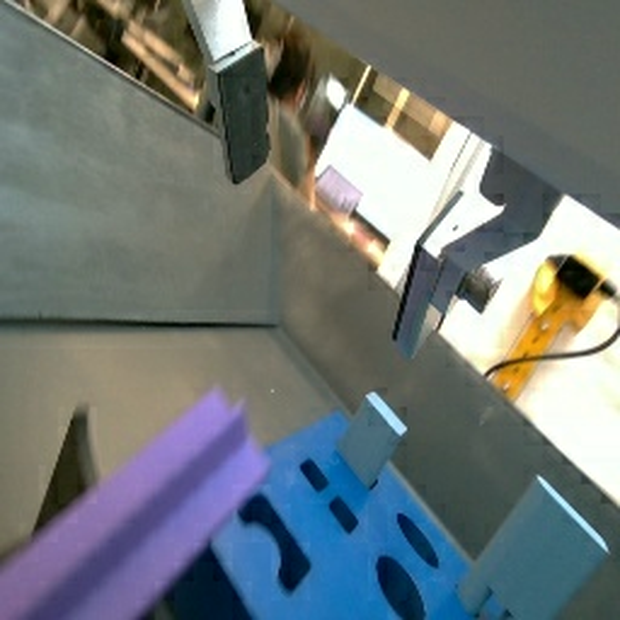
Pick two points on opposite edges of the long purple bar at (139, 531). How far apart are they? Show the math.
Actual size ≈ 4.4 cm
Endpoints: (97, 487), (179, 573)
Apparent size = √((179 − 97)² + (573 − 487)²) = 119 px
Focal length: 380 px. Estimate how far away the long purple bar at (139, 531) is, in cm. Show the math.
Depth = focal length × actual size ÷ apparent size = 380 × 4.4 ÷ 119 = 14.1 cm
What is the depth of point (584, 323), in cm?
49.9
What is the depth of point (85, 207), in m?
0.36
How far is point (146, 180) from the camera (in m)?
0.42
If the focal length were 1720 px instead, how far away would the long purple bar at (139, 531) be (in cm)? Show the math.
Depth = focal length × actual size ÷ apparent size = 1720 × 4.4 ÷ 119 = 63.6 cm
